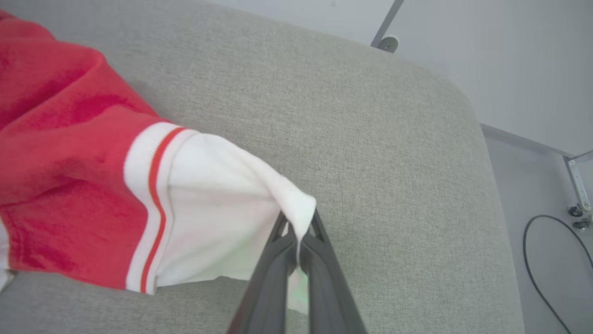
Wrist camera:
Depth reading at the spot at (211, 306)? -> 0.149 m
What's the depth to the spot near (217, 195)? -> 0.130 m
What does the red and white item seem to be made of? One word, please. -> Fabric
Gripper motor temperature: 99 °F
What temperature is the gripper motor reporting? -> 99 °F
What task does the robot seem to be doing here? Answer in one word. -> Folding
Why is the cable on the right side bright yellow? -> The cable on the right is dark, not bright yellow.
Of the spot at (150, 19) and the spot at (93, 221), which sits deeper in the scene? -> the spot at (150, 19)
